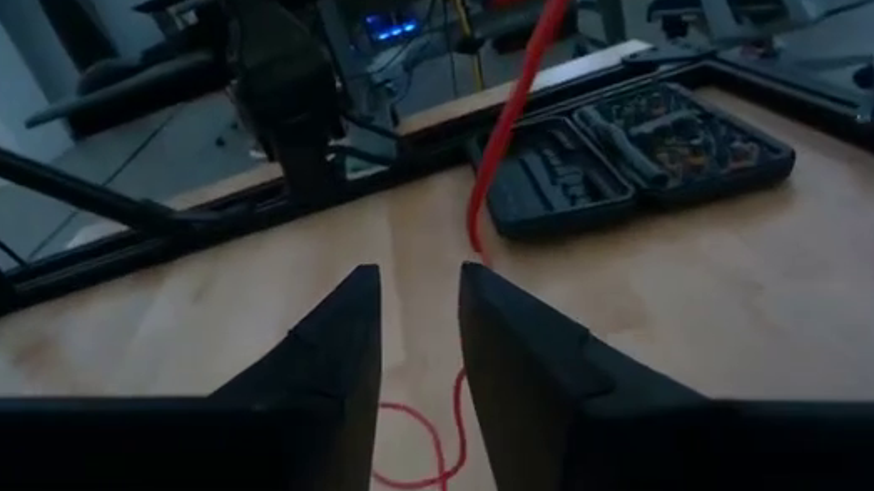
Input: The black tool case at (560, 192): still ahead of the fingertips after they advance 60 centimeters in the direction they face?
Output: nope
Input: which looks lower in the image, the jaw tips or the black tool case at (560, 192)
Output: The jaw tips are lower in the image.
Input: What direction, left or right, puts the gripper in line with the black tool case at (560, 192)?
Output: Right, that's it.
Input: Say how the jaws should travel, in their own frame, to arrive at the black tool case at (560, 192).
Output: The gripper should go 12.5 centimeters to the right, 7.6 centimeters down and 26.0 centimeters forward.
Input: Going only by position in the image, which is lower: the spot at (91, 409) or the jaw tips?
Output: In the image, the spot at (91, 409) appears lower than the jaw tips.
